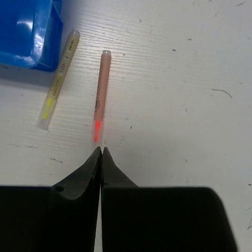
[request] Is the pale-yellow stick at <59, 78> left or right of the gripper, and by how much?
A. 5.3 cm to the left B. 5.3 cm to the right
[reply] A
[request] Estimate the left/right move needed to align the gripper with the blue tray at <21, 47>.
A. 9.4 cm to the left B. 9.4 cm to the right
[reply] A
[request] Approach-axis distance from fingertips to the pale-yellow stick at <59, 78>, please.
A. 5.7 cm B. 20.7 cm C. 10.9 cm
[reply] C
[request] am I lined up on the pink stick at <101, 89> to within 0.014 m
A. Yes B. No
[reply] B
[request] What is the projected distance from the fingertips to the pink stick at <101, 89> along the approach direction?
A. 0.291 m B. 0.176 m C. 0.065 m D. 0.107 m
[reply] D
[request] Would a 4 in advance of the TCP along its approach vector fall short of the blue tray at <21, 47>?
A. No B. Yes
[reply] B
